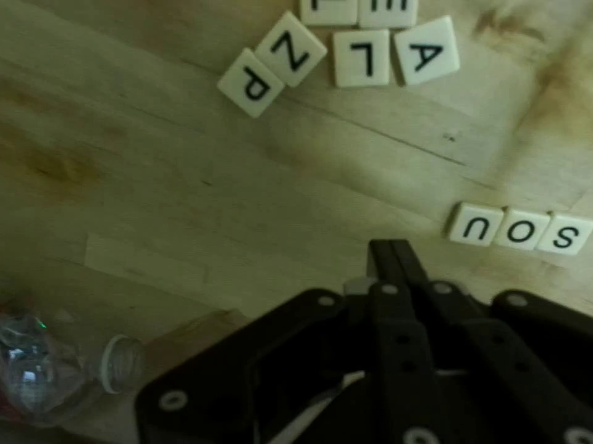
From the camera, how far is the spot at (x=383, y=168)?
=> From the viewpoint of this photo, the spot at (x=383, y=168) is 18.4 centimeters away.
How big is the depth gap between the spot at (x=158, y=346) and the spot at (x=311, y=190)?
=> Taking the spot at (x=311, y=190) as the reference, the spot at (x=158, y=346) is farther away by 6.7 centimeters.
Is the spot at (x=215, y=176) out past 10 centimeters from the camera? Write 1 for yes and 0 for no.
=> 1
